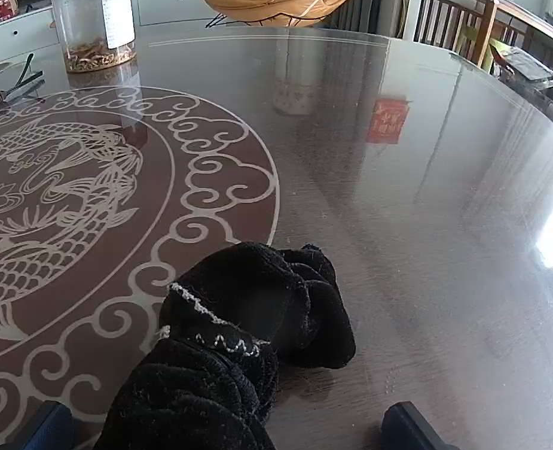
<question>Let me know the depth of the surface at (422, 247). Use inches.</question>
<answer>Close to 6.9 inches.</answer>
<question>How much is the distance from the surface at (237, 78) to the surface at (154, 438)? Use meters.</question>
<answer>approx 0.304 meters</answer>
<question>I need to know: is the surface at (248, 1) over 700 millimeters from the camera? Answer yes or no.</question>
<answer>yes</answer>
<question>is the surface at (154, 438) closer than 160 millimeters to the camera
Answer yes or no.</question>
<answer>yes</answer>
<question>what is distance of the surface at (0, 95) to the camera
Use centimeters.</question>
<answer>Somewhere near 28.4 centimeters.</answer>
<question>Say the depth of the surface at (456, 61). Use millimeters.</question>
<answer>The camera is 526 millimeters from the surface at (456, 61).</answer>
